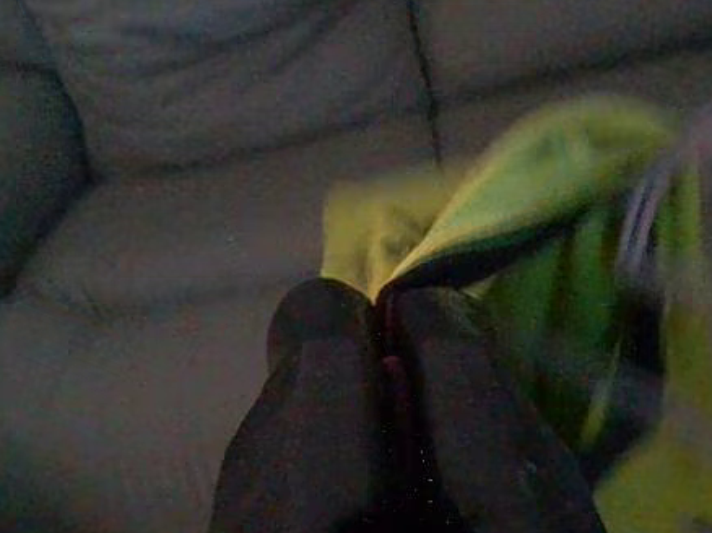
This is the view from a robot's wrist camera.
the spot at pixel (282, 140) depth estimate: 88.3 centimeters
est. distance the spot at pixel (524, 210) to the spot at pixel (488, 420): 5.1 centimeters
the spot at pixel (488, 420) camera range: 6.4 centimeters
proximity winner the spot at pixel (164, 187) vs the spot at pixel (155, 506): The spot at pixel (155, 506)
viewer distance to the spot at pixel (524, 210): 10.7 centimeters
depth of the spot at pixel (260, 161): 86.7 centimeters
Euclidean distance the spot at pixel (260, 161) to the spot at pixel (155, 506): 46.4 centimeters
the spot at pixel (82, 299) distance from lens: 73.2 centimeters
